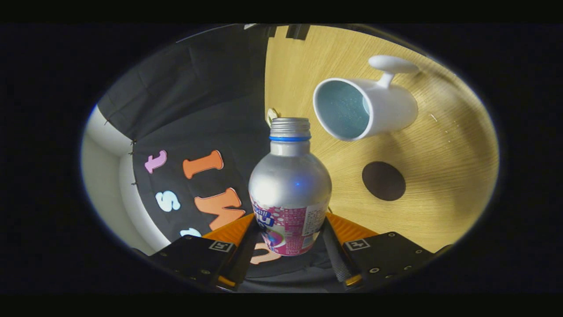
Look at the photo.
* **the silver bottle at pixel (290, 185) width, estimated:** 2.3in.
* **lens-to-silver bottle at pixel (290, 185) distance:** 3.5in.
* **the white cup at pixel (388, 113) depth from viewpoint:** 3.0in.
